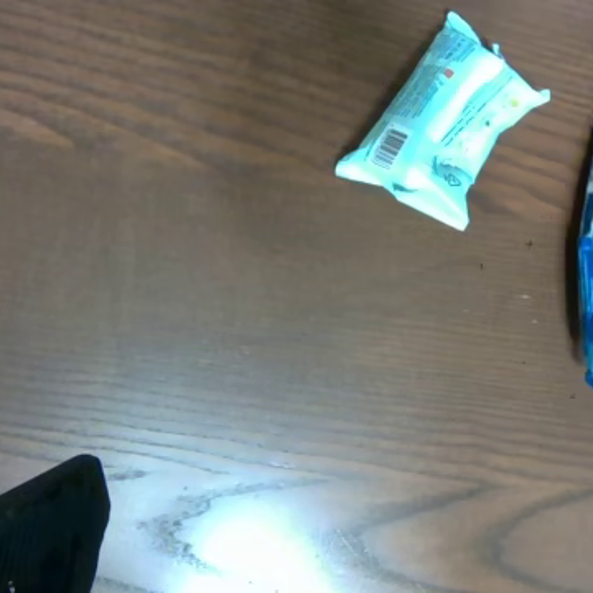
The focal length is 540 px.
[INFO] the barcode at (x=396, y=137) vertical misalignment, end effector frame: 2 centimetres up
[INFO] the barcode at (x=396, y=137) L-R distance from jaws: 2 centimetres to the right
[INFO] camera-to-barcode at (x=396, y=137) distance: 31 centimetres
